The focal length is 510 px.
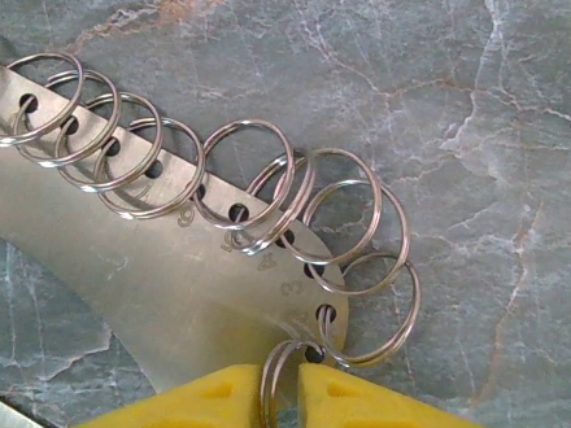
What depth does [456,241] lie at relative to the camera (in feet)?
0.34

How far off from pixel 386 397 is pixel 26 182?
0.277 feet

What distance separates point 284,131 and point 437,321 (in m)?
0.05

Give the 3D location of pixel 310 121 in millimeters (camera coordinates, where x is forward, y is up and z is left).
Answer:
(104, 19, -5)

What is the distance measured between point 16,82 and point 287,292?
0.07m

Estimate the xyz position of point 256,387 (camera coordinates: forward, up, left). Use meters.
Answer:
(0.086, -0.029, 0.005)

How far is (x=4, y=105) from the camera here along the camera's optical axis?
4.21 inches

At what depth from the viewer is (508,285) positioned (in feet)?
0.34

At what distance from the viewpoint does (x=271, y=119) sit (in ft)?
0.34

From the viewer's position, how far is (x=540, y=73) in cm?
10.1

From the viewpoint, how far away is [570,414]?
103mm

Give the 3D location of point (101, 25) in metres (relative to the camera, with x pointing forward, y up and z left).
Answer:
(0.106, 0.040, 0.039)

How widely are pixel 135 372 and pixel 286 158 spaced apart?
5.5 cm

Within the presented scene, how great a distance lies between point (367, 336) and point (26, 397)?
7.4 cm

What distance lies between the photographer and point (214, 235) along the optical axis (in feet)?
0.35

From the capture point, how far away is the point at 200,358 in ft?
0.35

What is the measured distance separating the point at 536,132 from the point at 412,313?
44 millimetres

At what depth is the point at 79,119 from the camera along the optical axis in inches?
4.15
